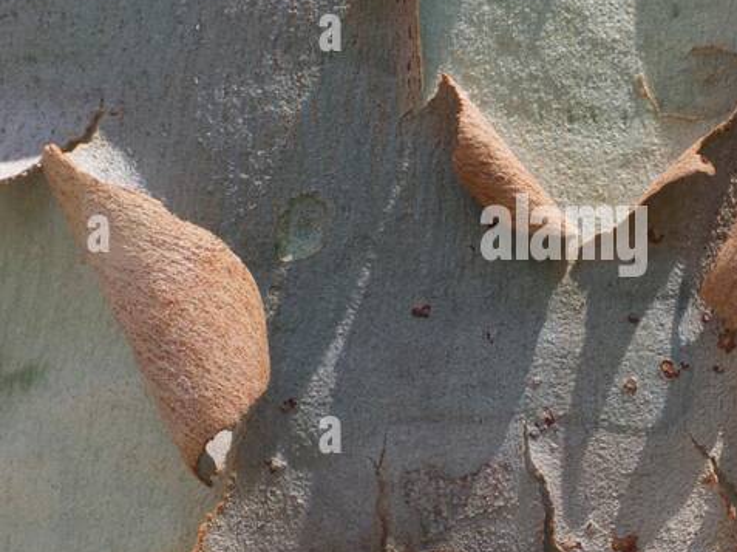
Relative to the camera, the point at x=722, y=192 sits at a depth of fifty-seven centimetres.
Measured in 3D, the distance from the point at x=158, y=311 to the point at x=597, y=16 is ten centimetres.
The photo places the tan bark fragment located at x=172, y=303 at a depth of fifty-seven centimetres.
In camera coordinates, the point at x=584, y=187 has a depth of fifty-seven centimetres.
